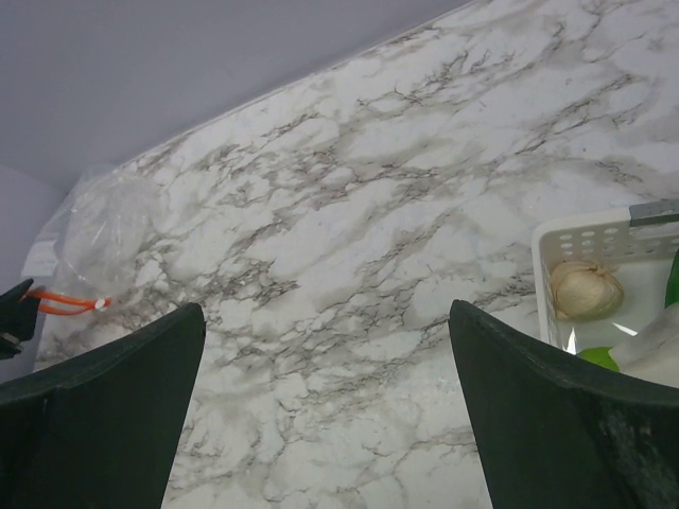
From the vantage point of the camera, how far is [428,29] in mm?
547

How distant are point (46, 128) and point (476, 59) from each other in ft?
2.35

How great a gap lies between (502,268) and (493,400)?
1.033ft

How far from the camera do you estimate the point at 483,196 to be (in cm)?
43.1

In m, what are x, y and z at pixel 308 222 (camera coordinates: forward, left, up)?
(0.531, 0.043, 0.044)

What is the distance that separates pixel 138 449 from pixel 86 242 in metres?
0.80

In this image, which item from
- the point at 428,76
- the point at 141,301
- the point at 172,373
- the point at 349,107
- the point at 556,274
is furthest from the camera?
the point at 141,301

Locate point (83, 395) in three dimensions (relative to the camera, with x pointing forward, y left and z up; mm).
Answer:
(79, 50, -27)

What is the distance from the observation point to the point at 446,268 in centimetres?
42.4

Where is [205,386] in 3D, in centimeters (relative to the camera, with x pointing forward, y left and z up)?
(52.1, 17.2, -16.3)

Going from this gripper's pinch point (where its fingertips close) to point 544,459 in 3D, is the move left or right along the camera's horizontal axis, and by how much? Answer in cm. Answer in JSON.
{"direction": "right", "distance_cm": 4.5}

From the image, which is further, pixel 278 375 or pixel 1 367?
pixel 1 367

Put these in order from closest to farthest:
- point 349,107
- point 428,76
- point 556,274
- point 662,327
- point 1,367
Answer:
1. point 662,327
2. point 556,274
3. point 428,76
4. point 349,107
5. point 1,367

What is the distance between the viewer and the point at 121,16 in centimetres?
53.7

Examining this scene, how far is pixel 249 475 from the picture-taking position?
45.0cm

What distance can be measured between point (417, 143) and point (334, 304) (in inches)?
8.39

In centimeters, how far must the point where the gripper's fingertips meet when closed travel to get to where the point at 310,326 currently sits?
33.5

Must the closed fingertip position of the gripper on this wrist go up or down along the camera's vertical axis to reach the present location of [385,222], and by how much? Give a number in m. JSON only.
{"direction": "up", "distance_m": 0.059}

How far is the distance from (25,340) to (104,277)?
15.6 cm

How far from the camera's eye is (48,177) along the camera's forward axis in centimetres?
84.9

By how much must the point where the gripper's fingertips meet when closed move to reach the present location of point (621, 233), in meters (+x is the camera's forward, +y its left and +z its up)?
(0.152, -0.210, 0.036)

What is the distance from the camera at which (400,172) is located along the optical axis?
0.49 m

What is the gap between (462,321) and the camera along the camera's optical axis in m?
0.13

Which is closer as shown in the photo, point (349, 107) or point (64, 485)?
point (64, 485)

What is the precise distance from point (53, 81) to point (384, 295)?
603 mm

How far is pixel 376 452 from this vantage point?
0.40m
